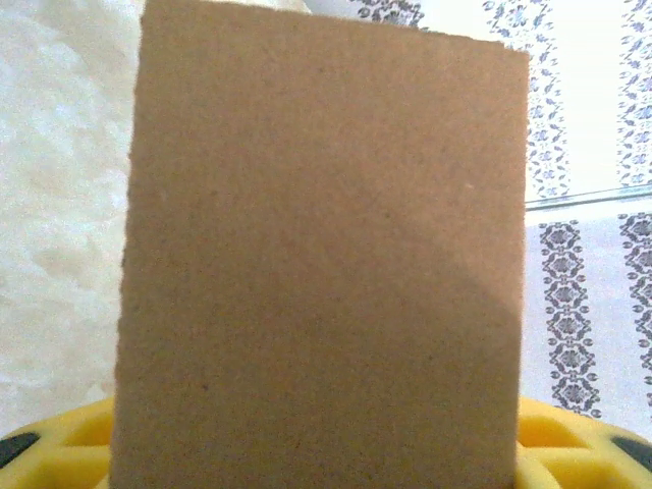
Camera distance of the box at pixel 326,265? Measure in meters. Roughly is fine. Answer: 0.05 m
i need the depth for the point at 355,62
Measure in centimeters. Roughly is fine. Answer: 5 cm
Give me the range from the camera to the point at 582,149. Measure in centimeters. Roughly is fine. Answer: 67 cm
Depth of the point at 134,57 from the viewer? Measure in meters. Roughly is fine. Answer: 0.26 m
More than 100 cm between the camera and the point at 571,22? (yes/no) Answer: no
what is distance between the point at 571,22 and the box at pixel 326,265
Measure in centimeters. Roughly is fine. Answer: 58 cm
